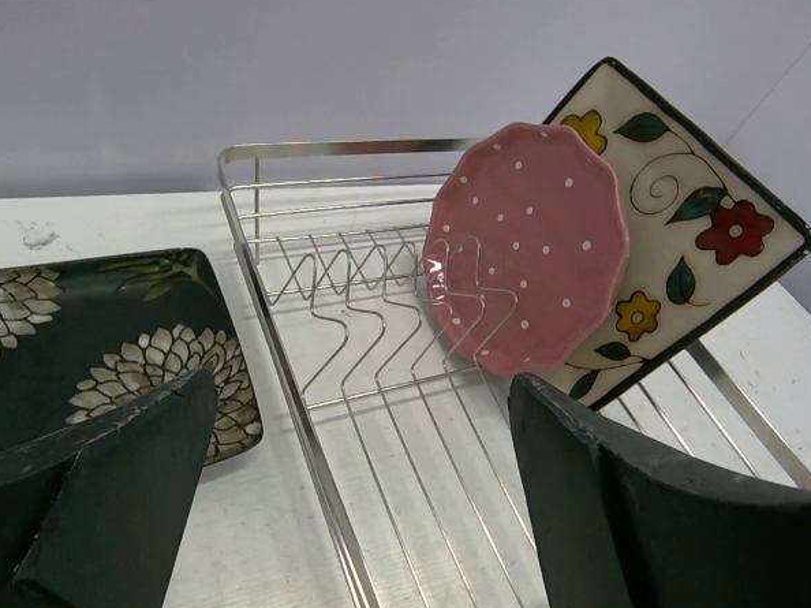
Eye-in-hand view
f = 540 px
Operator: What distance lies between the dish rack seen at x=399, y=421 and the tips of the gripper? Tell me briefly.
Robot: Approximately 287mm.
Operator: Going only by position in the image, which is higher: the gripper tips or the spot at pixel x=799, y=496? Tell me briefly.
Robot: In the image, the gripper tips appear higher than the spot at pixel x=799, y=496.
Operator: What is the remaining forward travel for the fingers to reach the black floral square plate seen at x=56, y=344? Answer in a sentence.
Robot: The black floral square plate seen at x=56, y=344 is 148mm ahead.
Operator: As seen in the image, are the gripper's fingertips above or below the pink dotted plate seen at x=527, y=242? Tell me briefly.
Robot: In the image, the gripper's fingertips are below the pink dotted plate seen at x=527, y=242.
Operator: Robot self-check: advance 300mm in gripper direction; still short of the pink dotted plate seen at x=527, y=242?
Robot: no
